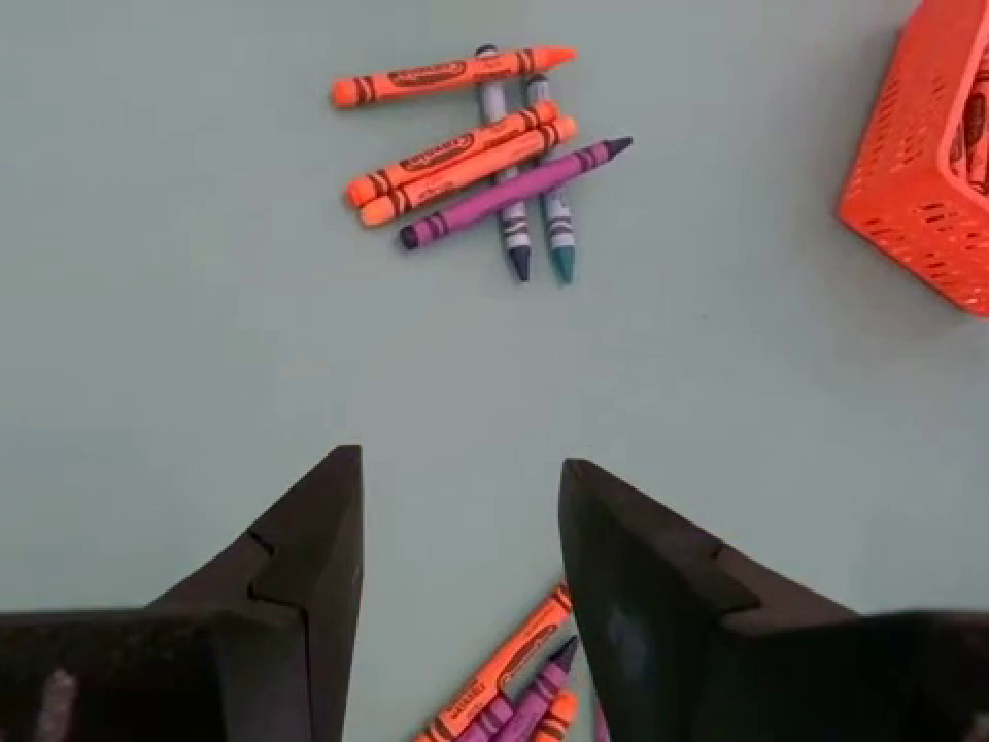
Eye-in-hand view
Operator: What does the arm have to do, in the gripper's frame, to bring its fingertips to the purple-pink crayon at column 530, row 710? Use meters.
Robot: Move the gripper 0.03 m to the right, 0.12 m down and 0.07 m forward.
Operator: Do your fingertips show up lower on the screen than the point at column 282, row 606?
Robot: Nope.
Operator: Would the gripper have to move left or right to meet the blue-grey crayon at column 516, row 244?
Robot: Right.
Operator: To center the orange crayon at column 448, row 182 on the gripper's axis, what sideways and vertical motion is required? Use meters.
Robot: In the tool frame, pointing the fingers straight at the orange crayon at column 448, row 182 calls for a shift of 0.01 m to the right and 0.04 m up.
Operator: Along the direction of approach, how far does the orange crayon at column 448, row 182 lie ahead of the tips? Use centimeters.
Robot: Still 15 cm.
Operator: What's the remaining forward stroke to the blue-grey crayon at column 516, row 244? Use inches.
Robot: The blue-grey crayon at column 516, row 244 is 6 in ahead.
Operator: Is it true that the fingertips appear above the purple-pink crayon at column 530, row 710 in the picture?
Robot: Yep.
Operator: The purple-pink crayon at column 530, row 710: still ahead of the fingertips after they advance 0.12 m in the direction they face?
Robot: nope
